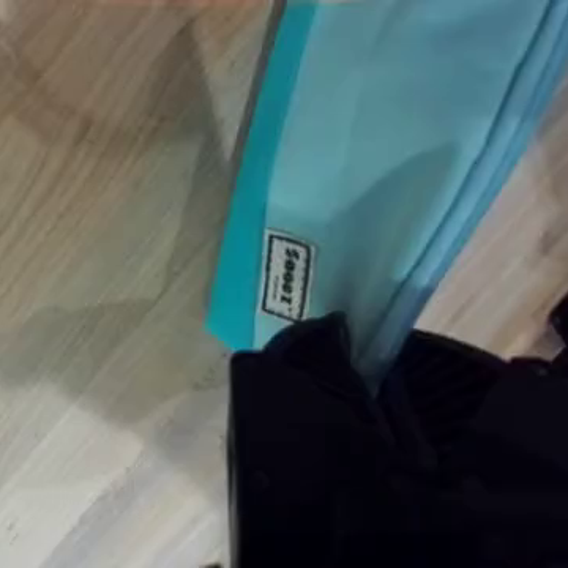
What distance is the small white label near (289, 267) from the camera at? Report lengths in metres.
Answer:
Maybe 0.209 metres.
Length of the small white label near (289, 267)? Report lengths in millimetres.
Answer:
Best guess, 29 millimetres.
